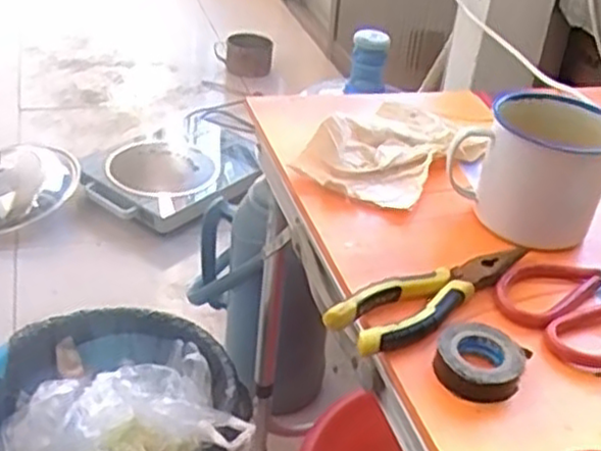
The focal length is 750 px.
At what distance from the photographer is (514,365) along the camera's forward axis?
46.0cm

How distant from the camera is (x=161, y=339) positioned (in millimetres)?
931

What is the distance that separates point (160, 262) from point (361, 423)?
1.875 feet

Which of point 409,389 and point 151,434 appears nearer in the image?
point 409,389

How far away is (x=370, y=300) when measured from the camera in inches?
20.09

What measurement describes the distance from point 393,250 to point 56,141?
1.325m

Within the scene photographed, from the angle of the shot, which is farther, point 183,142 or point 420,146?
point 183,142

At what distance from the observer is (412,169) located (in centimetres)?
66.1

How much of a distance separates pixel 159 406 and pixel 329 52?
4.447ft

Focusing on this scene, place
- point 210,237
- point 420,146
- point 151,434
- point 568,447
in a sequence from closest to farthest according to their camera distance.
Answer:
point 568,447, point 420,146, point 151,434, point 210,237

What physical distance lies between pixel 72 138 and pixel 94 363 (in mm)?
905

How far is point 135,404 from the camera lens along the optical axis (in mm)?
808

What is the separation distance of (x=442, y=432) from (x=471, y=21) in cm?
79.1

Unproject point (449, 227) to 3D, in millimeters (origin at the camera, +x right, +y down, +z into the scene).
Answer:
(122, 1, 613)

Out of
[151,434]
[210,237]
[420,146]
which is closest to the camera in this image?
[420,146]

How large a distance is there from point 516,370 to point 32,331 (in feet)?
2.063

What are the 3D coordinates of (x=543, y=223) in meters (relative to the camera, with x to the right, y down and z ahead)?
(0.195, -0.001, 0.598)

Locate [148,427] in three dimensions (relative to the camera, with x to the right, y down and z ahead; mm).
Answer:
(-164, 218, 822)

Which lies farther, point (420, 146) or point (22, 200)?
point (22, 200)

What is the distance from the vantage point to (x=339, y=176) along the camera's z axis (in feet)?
2.101

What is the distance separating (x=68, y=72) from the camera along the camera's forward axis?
6.112 ft

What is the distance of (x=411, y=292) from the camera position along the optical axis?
52.5 centimetres

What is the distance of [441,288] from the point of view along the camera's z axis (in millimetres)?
523
